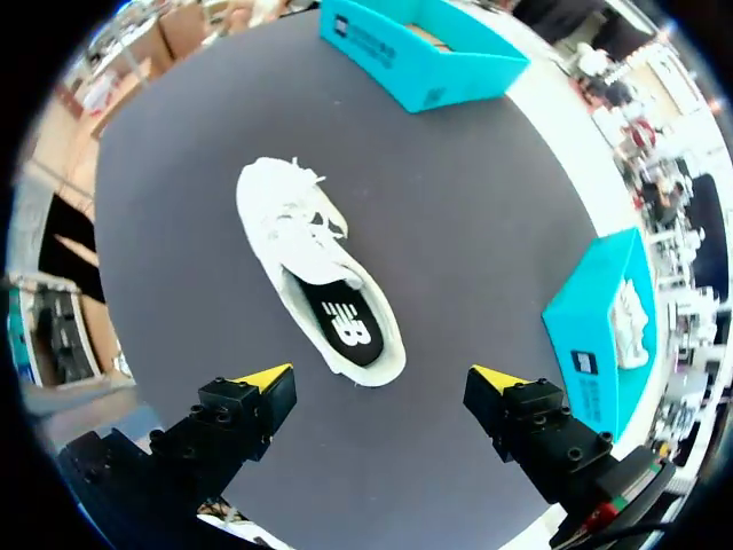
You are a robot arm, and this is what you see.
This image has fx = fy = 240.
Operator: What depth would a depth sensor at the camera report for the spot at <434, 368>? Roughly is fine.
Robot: 307 mm
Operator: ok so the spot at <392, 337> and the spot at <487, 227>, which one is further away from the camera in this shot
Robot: the spot at <487, 227>
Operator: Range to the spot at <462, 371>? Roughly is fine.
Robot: 314 mm
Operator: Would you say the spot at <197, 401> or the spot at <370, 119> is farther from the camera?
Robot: the spot at <370, 119>
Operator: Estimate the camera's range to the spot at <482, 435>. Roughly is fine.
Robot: 312 mm
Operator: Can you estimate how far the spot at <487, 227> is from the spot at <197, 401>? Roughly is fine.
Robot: 509 mm
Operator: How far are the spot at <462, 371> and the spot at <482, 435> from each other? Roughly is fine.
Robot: 134 mm
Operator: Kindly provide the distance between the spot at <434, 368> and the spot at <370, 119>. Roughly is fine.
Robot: 389 mm
